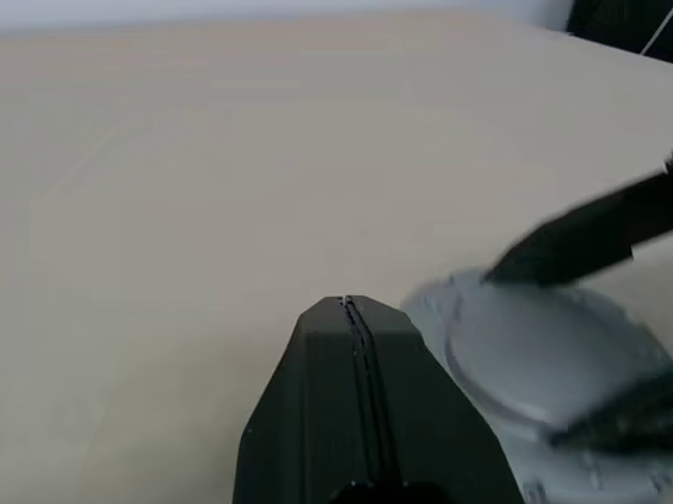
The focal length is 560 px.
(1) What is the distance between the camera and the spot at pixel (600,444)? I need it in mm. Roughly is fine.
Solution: Approx. 145mm
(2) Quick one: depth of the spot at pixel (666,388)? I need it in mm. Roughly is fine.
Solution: Approx. 142mm
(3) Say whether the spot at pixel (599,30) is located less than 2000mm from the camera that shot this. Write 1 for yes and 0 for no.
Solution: 1
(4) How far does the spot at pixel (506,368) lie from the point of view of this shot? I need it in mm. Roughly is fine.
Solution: Approx. 164mm
